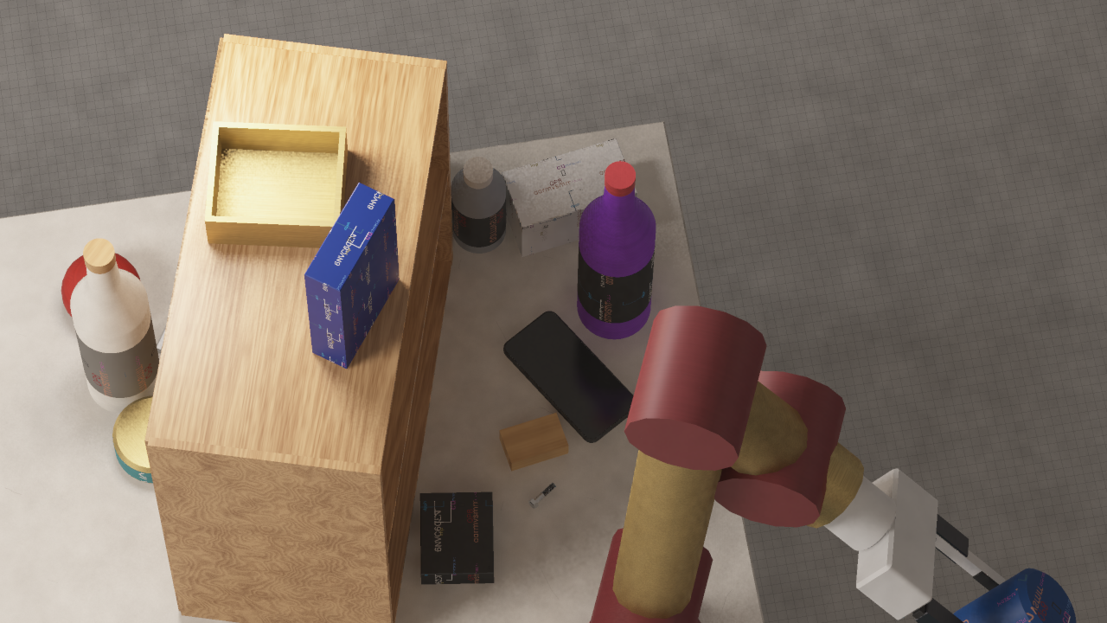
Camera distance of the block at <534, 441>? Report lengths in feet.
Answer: 14.3 feet.
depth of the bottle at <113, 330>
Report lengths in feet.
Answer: 13.9 feet.
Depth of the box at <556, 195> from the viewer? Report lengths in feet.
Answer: 14.5 feet.
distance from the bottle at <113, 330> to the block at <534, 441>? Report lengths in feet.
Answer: 1.5 feet.
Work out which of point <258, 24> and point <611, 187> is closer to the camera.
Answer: Point <611, 187>.
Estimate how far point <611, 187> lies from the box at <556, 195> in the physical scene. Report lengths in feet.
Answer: 0.8 feet.
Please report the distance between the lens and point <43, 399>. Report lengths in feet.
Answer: 14.4 feet.
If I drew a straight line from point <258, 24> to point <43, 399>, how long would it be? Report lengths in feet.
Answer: 4.0 feet.
